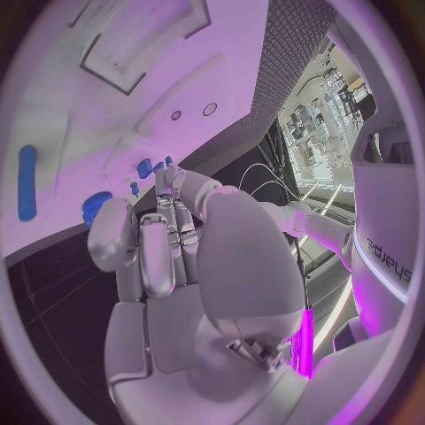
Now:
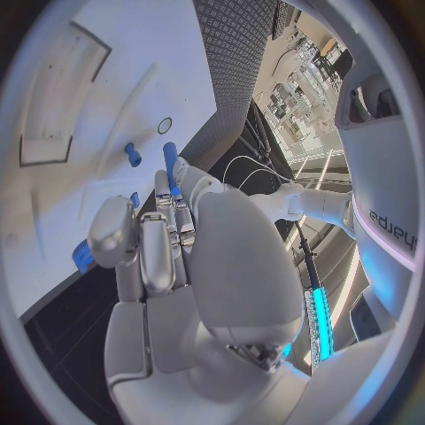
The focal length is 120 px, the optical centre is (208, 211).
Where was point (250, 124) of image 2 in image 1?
[269, 136]
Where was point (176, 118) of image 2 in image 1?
[221, 106]
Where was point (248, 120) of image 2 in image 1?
[268, 132]
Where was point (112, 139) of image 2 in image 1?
[166, 99]
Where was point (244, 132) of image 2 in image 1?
[263, 142]
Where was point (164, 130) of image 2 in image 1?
[208, 113]
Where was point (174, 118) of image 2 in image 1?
[219, 105]
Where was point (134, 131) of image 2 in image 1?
[186, 102]
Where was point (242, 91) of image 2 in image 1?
[275, 101]
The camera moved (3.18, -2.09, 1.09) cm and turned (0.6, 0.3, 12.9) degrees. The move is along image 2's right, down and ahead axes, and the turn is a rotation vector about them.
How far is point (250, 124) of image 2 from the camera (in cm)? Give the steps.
In image 1: (269, 136)
Lens distortion: too large to triangulate
Depth ≈ 66.9 cm
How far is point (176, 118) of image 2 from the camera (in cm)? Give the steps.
In image 1: (221, 106)
Lens distortion: too large to triangulate
Depth ≈ 14.3 cm
